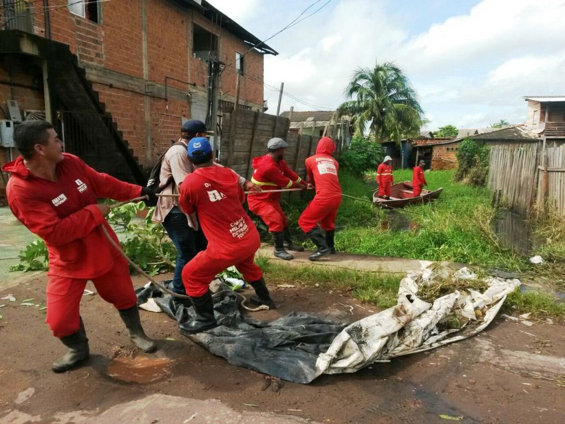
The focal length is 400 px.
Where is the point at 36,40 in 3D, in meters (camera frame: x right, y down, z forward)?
(-5.58, -3.88, 9.06)

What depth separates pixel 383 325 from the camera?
3.10m

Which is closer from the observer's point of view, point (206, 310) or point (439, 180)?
point (206, 310)

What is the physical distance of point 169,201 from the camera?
3.86 m

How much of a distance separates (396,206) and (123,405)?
1006 centimetres

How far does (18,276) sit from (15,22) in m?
7.55

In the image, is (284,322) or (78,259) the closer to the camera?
(78,259)

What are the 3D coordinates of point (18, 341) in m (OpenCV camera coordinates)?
(-2.24, 1.10, 3.40)

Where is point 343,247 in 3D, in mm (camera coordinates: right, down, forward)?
(1116, 651, 7324)

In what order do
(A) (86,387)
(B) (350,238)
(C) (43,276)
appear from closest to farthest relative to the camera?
(A) (86,387) < (C) (43,276) < (B) (350,238)

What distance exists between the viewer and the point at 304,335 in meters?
3.26

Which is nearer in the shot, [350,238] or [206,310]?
[206,310]

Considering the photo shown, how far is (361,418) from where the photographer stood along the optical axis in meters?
2.41

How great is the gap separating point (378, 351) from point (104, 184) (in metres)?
2.46

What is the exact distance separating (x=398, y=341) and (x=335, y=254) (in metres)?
3.07

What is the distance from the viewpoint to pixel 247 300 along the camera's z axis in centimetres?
436

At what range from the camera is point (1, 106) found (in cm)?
922

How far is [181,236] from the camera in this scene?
394cm

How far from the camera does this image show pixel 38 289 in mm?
4609

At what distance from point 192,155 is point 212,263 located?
3.02 feet

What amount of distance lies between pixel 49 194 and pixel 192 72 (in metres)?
14.2

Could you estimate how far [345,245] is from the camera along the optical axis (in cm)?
738

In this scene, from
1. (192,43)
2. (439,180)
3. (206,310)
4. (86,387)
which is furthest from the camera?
(439,180)
